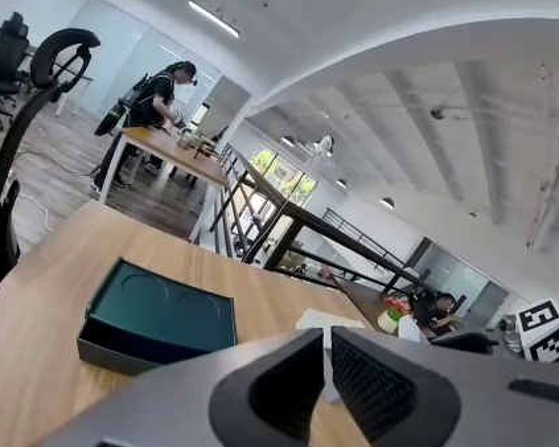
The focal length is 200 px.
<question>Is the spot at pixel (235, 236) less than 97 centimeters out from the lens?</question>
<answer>No.</answer>
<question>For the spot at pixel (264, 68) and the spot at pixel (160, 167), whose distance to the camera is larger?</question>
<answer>spot at pixel (264, 68)</answer>
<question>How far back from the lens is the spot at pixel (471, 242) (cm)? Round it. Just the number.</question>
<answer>389</answer>
